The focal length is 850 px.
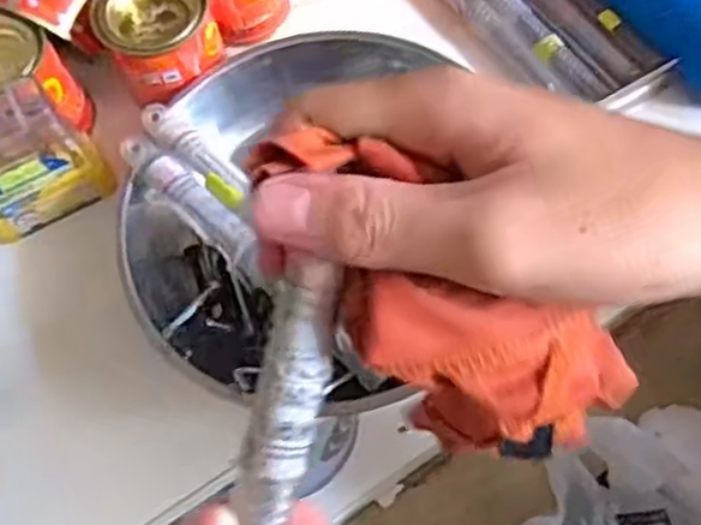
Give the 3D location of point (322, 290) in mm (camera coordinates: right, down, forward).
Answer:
(-6, 7, 231)

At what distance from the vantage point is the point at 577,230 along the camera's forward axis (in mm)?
198

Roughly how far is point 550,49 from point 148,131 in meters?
0.220

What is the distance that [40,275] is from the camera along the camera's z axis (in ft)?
1.585

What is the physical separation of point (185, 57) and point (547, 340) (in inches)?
11.39

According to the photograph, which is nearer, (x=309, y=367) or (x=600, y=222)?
(x=600, y=222)

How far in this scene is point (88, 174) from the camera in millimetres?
470

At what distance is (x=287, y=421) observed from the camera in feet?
0.767

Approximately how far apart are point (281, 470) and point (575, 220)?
0.335 ft

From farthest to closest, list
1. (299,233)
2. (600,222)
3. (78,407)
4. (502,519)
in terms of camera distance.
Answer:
(502,519), (78,407), (299,233), (600,222)

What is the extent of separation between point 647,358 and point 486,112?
619 mm

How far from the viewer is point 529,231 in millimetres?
199

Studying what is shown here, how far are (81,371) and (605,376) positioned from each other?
0.326 meters

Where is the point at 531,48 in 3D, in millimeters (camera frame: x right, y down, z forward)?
(104, -123, 473)

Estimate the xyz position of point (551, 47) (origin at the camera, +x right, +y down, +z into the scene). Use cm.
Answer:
(11.5, -12.3, 46.9)

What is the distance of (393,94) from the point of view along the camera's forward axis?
22.4 centimetres

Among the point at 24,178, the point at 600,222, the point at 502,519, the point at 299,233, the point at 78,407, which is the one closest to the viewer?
the point at 600,222

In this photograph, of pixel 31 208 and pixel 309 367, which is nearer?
pixel 309 367

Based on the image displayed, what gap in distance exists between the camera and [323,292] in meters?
0.231

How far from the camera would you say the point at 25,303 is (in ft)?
1.574

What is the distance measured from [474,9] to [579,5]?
6.3 cm

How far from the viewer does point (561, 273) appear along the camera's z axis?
202mm

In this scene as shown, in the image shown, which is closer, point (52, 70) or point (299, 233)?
point (299, 233)
